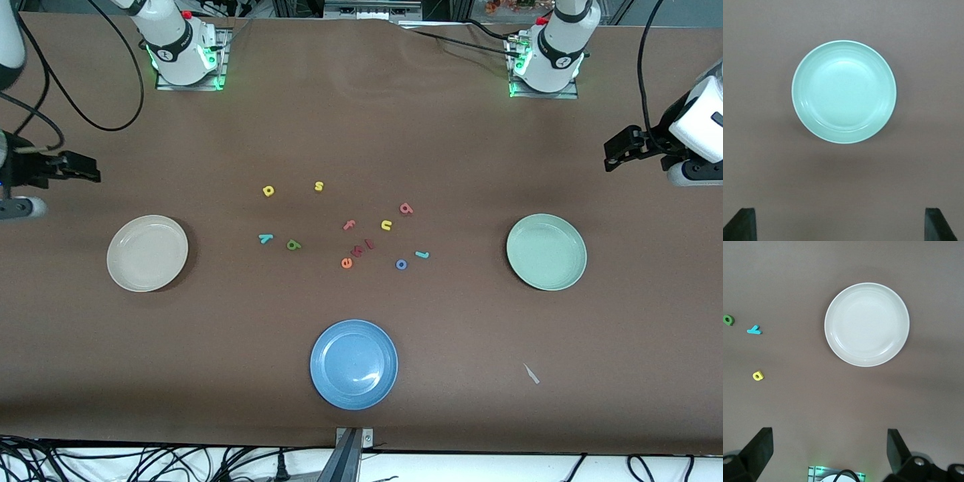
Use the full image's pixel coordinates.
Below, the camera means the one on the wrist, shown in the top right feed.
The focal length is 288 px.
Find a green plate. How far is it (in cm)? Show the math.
Pixel: (844, 92)
Endpoints: (807, 55), (881, 129)
Apparent size = √((881 - 807)² + (129 - 55)²) = 105 px
Actual size ≈ 19.9 cm
Depth = focal length × actual size / apparent size = 288 × 19.9 / 105 = 54.6 cm
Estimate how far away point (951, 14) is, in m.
0.54
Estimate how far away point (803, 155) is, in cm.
58.6
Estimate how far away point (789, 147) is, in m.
0.58
